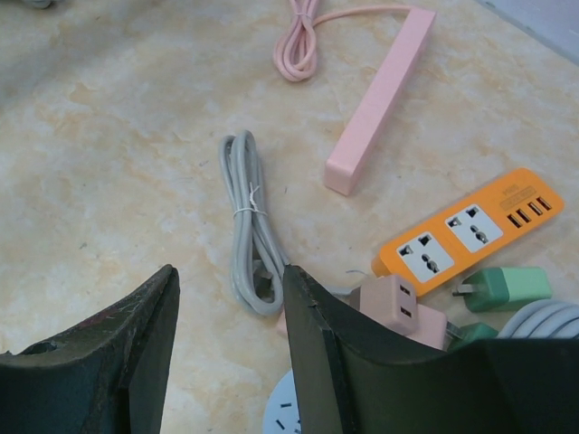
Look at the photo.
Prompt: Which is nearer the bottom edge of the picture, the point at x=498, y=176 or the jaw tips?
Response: the jaw tips

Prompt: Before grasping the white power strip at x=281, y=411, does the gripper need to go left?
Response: nope

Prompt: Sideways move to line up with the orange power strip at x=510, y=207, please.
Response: 225 millimetres right

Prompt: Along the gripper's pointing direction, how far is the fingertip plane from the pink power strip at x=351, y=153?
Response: 187 millimetres

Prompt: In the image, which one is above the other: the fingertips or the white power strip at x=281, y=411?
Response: the fingertips

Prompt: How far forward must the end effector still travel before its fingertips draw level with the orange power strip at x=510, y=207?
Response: 134 millimetres

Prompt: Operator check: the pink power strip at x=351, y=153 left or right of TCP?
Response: right

